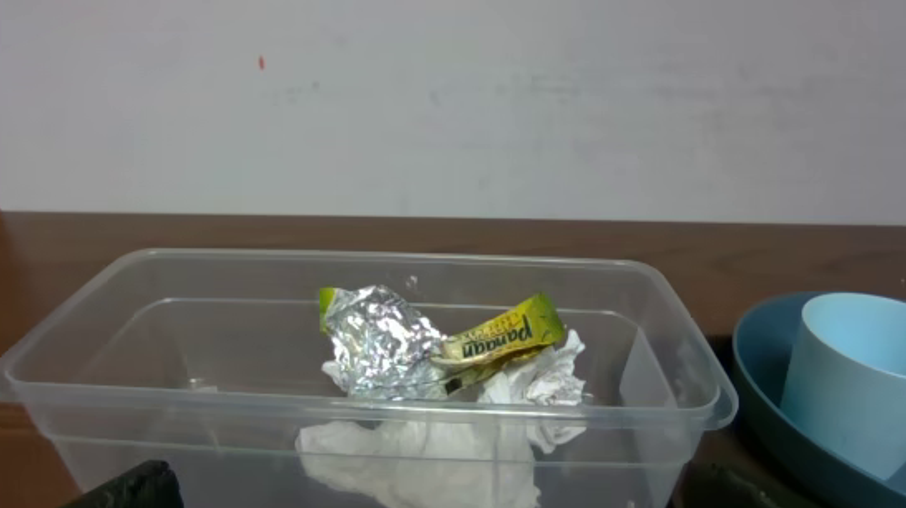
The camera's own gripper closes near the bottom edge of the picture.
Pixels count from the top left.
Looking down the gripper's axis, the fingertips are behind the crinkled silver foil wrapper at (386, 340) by 202 millimetres.
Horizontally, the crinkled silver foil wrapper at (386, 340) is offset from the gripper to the left.
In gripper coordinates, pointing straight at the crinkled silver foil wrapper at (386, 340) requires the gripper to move down.
